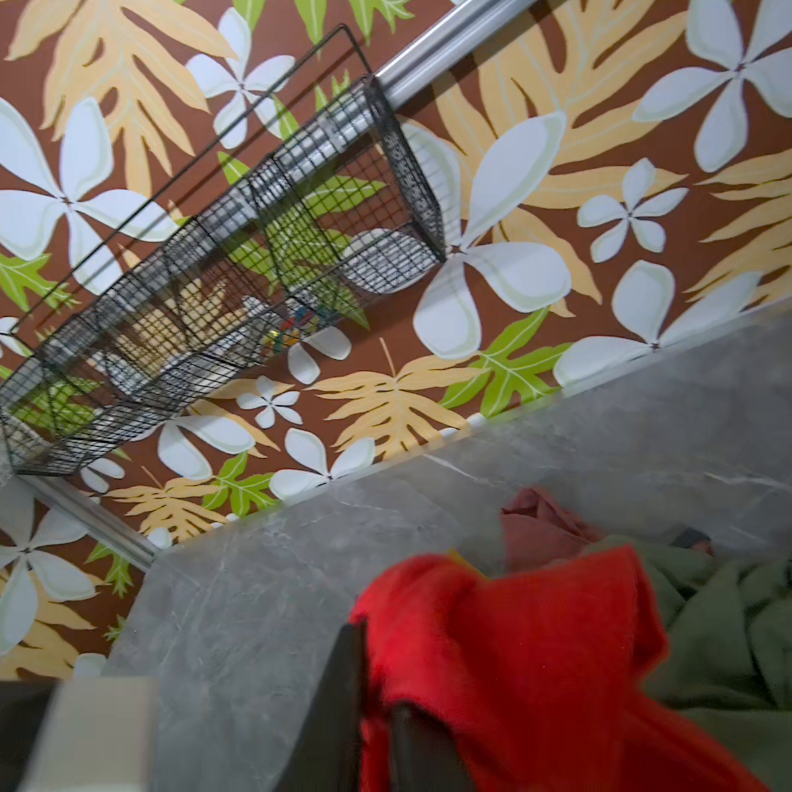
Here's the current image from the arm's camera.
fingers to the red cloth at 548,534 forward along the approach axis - 26 cm
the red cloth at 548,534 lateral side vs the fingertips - right
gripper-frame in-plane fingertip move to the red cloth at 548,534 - right 18 cm and down 22 cm
